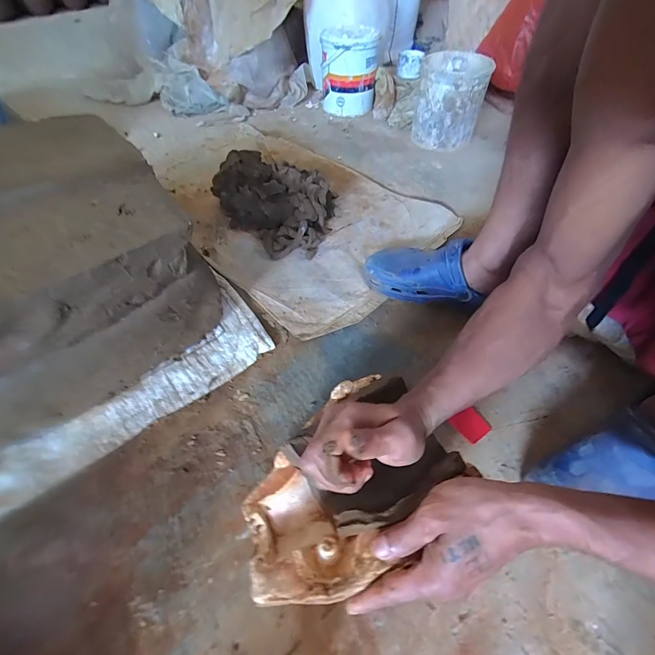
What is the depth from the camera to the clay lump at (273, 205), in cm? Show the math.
Opposite edges: (210, 189), (329, 228)
Physical size across the line of sight: about 26.1 cm
Size in pixels = sqrt((329 - 210)^2 + (228 - 189)^2) = 125 px
Focal length: about 330 px
Depth = focal length * physical size / size in pixels = 330 * 26.1 / 125 = 68.9 cm
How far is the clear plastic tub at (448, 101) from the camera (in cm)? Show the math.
Opposite edges: (461, 51), (441, 150)
Physical size across the line of sight: about 27.0 cm
Size in pixels = sqrt((461 - 441)^2 + (150 - 51)^2) = 101 px
Depth = focal length * physical size / size in pixels = 330 * 27.0 / 101 = 88.2 cm
